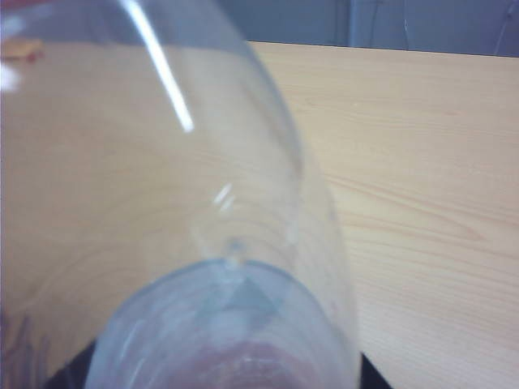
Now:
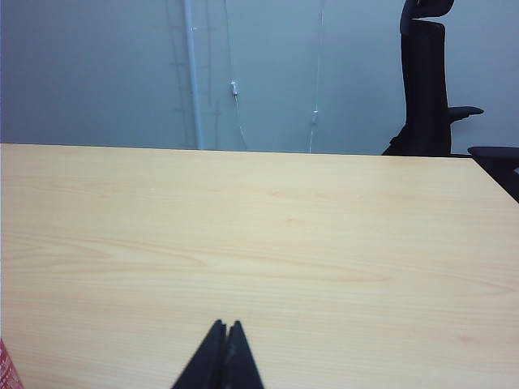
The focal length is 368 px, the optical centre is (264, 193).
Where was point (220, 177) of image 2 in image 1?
[448, 91]
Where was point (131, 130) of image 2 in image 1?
[276, 24]
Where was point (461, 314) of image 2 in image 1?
out of view
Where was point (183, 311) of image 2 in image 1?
[475, 319]
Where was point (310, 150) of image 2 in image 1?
[495, 52]
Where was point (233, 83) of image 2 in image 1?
out of view
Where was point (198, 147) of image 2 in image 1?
[351, 44]
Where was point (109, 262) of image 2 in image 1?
[333, 210]
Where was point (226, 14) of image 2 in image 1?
out of view
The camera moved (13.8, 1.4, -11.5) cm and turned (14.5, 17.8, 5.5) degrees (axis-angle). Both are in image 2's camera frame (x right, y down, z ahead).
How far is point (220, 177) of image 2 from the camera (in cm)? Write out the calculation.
Match in image 1: (448, 91)
Lens distortion: small
Without the rotation = (448, 91) rotated by (-14.5, -17.8, -5.5) degrees = (311, 182)
Shift in x = 311 - 220 = 91 px
Pixels from centre = 311 - 264 = 47 px
Depth = (focal length * move right - pixels from centre * move ahead) / shift = (368 * 13.8 - 47 * (-11.5)) / 91 = (5078.4 - (-540.5)) / 91 = 5618.9 / 91 = 61.7 cm
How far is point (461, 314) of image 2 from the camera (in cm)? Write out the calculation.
Match in image 1: out of view, so can't triangulate
Depth ≈ 33.0 cm
